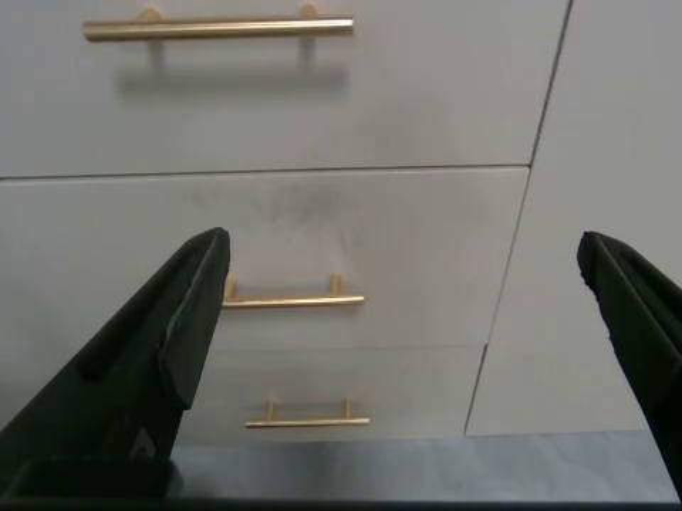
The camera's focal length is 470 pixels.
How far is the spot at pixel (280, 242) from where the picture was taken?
~403 mm

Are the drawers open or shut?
The drawers all look shut.

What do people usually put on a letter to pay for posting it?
A postage stamp

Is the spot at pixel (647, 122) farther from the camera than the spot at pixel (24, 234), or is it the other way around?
the spot at pixel (24, 234)

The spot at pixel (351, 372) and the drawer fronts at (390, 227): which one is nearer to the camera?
the drawer fronts at (390, 227)

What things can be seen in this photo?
White drawers with gold bar handles, a plain white panel beside them, a grey floor and two dark gripper fingers are in view.

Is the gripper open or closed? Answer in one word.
Open

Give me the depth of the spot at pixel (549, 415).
~658 mm

